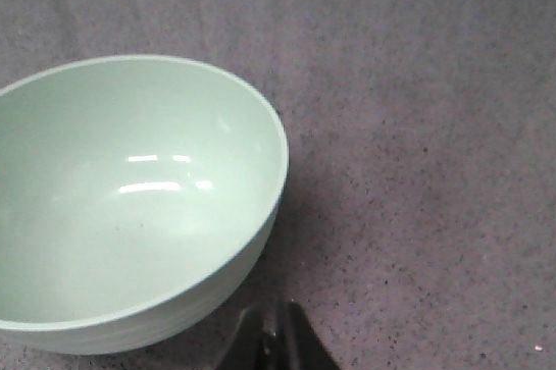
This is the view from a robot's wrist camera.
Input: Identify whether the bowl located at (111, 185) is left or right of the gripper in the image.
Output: left
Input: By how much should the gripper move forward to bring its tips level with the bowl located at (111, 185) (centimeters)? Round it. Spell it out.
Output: twenty-four centimetres
